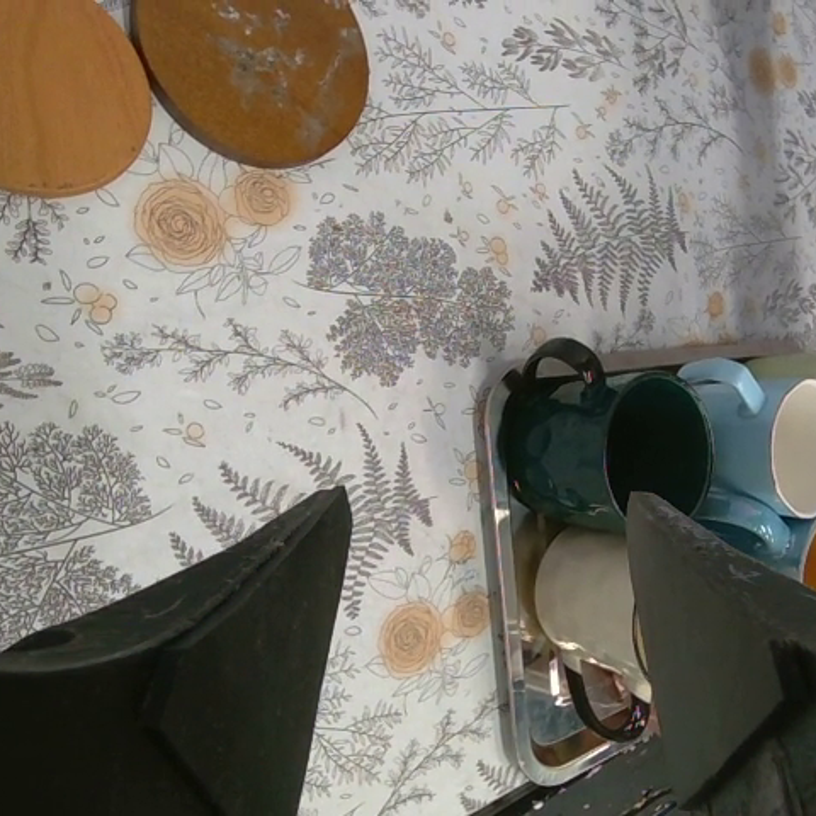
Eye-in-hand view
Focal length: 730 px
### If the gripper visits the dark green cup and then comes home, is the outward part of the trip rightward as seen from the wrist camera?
yes

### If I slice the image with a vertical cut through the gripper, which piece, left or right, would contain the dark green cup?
right

